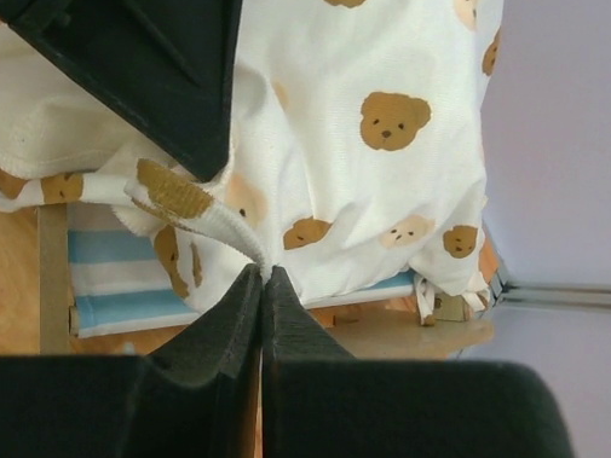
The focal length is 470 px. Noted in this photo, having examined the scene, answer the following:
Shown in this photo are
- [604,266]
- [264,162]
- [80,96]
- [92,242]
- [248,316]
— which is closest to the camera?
[248,316]

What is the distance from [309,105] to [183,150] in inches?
3.83

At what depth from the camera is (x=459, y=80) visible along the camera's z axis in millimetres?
260

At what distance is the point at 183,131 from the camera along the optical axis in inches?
6.01

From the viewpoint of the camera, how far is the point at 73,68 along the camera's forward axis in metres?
0.12

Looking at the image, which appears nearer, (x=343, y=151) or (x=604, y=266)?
(x=343, y=151)

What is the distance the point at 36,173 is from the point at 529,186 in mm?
638

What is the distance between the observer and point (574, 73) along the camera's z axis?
21.16 inches

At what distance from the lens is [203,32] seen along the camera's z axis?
13.9 cm

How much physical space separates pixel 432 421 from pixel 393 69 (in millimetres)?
237

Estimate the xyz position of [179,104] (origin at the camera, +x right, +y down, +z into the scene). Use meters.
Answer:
(-0.040, -0.040, 0.147)

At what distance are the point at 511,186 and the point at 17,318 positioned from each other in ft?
2.04

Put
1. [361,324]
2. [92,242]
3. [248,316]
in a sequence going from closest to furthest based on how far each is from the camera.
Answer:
[248,316]
[92,242]
[361,324]

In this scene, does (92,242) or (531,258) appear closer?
(92,242)

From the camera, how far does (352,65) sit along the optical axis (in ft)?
0.78

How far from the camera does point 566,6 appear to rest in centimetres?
50.1

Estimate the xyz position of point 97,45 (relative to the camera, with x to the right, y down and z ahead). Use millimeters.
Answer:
(-57, -50, 123)

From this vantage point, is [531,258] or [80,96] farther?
[531,258]

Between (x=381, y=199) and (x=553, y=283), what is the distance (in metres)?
0.58

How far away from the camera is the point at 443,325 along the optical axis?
16.90 inches

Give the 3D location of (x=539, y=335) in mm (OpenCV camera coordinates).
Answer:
(337, 154, 695)

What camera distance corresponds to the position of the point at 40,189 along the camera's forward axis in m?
0.20

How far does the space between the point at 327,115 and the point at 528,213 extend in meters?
0.55
